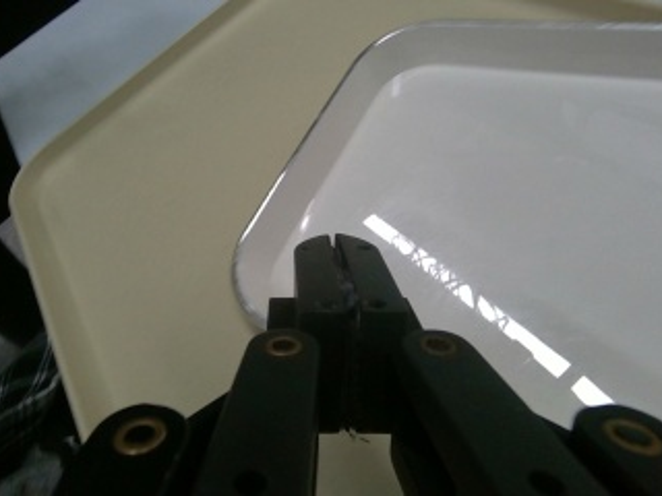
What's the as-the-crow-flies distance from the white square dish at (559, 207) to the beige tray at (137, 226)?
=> The 3D distance between the white square dish at (559, 207) and the beige tray at (137, 226) comes to 0.189 m.
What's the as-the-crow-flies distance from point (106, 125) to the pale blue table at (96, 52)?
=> The 3D distance between point (106, 125) and the pale blue table at (96, 52) comes to 0.107 m.
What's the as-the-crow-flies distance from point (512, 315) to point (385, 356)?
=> The 3D distance between point (512, 315) and point (385, 356) comes to 0.083 m.
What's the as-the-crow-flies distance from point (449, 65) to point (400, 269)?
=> The 3D distance between point (449, 65) and point (400, 269) comes to 0.104 m.
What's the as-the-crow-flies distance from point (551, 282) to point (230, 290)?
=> The 3D distance between point (551, 282) and point (230, 290) comes to 0.119 m.
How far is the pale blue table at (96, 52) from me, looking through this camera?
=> The pale blue table at (96, 52) appears at a camera distance of 0.340 m.
